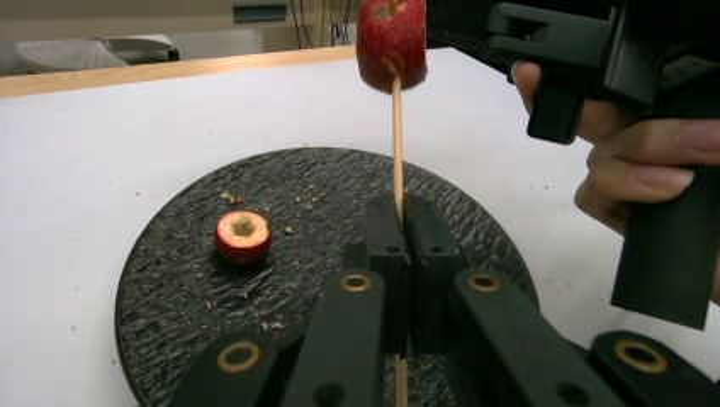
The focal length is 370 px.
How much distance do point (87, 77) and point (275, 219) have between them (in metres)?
0.327

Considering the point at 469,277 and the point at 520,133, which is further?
the point at 520,133

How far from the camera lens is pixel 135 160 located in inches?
10.57

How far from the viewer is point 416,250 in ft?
0.268

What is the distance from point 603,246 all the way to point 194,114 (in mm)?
347

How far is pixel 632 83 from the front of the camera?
100 millimetres

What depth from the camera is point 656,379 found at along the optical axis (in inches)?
2.03

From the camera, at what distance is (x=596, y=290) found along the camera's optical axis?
0.233m

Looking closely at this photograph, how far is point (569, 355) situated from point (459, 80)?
18.44 inches

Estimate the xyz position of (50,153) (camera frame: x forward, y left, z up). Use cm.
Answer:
(26.1, 22.2, 3.6)

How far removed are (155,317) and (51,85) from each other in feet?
1.138

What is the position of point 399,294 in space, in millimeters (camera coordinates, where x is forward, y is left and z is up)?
(79, -8, -19)

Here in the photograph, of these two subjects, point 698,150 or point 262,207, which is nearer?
point 698,150

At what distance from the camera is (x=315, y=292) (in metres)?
0.194

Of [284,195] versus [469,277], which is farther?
[284,195]

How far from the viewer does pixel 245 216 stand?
0.200 meters

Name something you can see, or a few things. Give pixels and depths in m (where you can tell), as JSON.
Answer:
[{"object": "round black slate plate", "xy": [179, 255], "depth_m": 0.189}, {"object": "thin wooden skewer", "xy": [394, 134]}]

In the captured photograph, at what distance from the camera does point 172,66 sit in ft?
1.414
